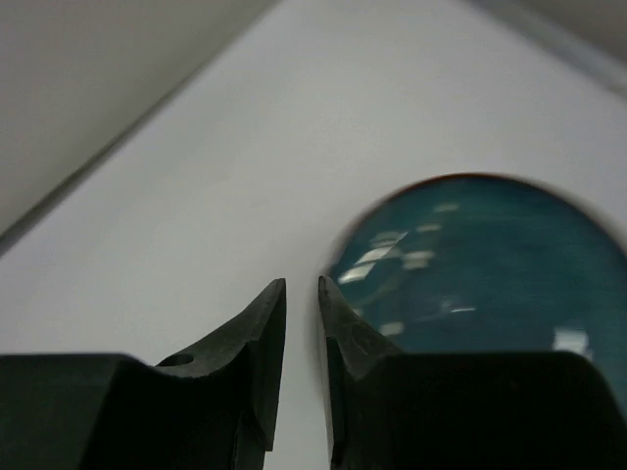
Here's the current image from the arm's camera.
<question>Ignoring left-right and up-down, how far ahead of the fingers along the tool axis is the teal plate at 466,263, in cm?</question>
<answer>8 cm in the pointing direction.</answer>
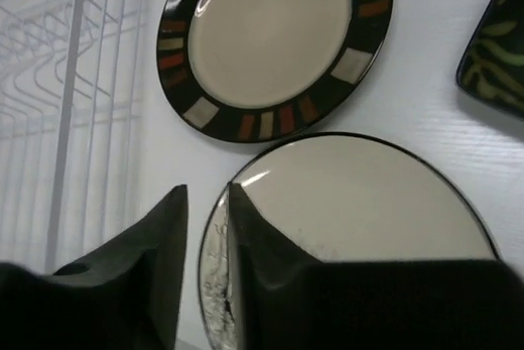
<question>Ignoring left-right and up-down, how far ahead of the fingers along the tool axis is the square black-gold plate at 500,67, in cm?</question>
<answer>11 cm in the pointing direction.</answer>
